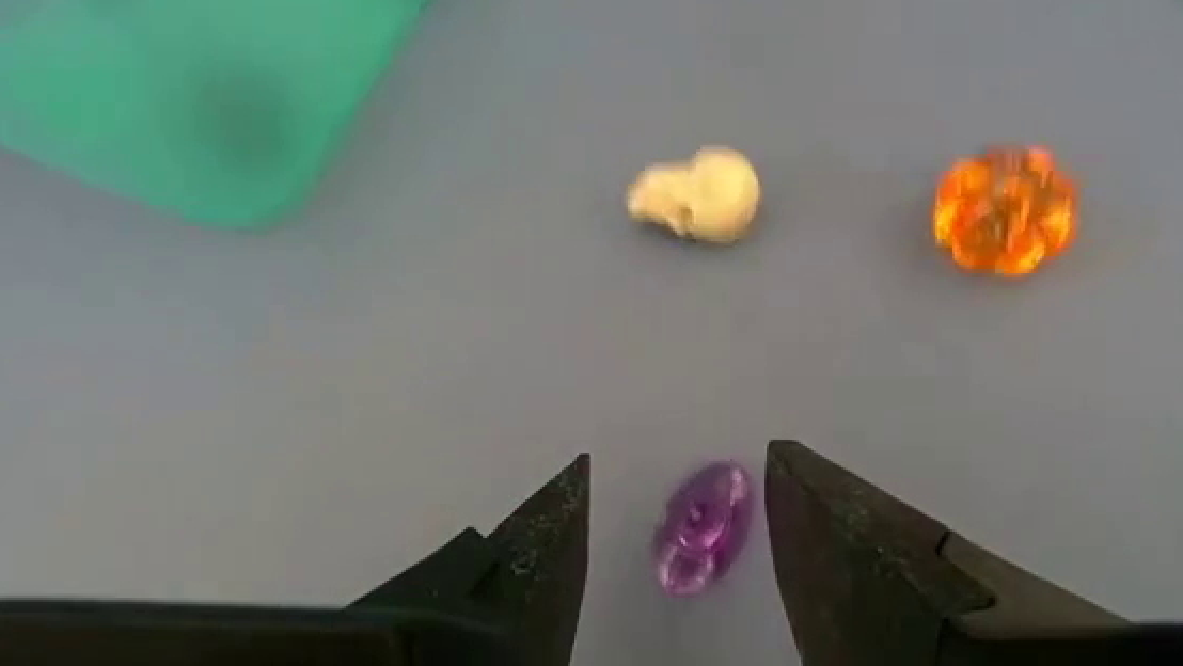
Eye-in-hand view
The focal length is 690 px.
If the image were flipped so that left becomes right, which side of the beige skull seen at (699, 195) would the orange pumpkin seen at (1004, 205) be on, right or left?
left

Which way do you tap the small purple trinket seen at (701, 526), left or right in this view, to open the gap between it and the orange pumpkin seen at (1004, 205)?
left

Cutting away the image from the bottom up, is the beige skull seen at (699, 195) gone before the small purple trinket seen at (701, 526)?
no

